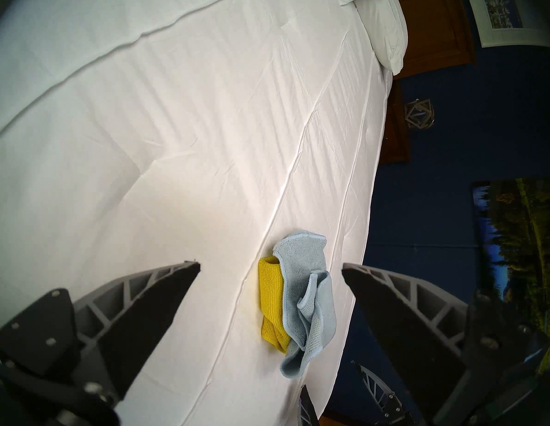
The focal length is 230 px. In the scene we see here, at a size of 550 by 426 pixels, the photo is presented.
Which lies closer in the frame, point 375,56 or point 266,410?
point 266,410

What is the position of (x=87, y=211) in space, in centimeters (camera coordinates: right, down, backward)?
(-12.5, 0.0, -13.4)

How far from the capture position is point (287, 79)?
36.4 centimetres

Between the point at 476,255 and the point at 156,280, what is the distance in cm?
145.9

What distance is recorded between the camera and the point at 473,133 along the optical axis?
1385 millimetres

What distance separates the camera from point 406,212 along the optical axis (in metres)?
1.419

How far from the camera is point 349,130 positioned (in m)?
0.593

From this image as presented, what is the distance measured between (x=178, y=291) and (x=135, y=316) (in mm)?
27

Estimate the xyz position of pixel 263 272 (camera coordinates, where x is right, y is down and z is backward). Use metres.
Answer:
(-0.013, 0.069, -0.262)

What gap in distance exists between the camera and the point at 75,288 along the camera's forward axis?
0.405 feet

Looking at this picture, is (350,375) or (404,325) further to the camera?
(350,375)

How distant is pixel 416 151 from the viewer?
1.618 m

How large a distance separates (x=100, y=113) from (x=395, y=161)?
189.9cm

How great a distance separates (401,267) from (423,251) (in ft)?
0.510

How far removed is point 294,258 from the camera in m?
0.283

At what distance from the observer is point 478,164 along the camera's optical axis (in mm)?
1274

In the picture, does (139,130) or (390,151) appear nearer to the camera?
(139,130)
